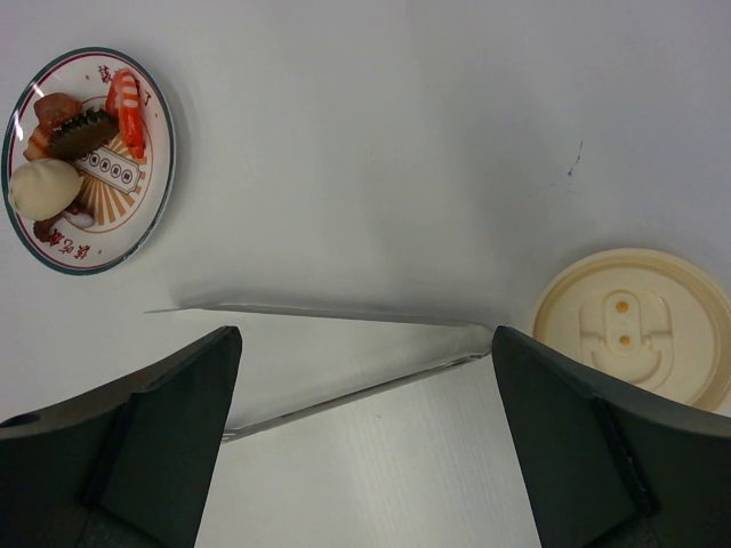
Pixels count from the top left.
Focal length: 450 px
> When packing items in order from the camera's right side to its left side, would the gripper be packed after the lid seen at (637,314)?
yes
> Starting at the middle of the photo, does the path to the lid head towards or away from the left border?
away from
